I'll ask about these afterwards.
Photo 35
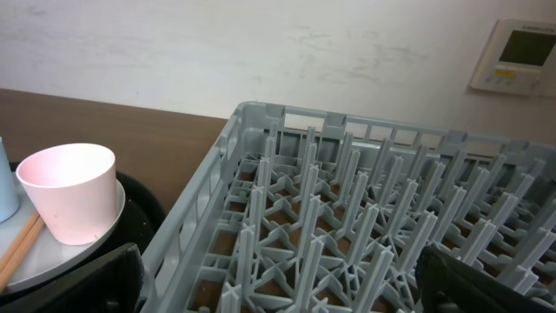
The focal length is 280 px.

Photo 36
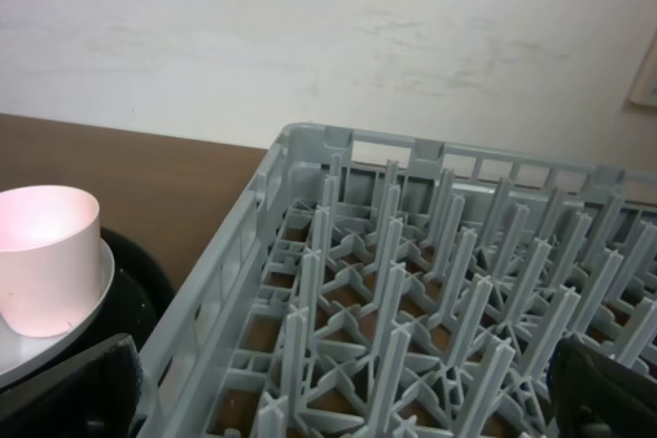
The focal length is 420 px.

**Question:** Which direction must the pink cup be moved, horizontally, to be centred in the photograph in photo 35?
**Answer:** Right

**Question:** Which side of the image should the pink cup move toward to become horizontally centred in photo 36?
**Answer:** Right

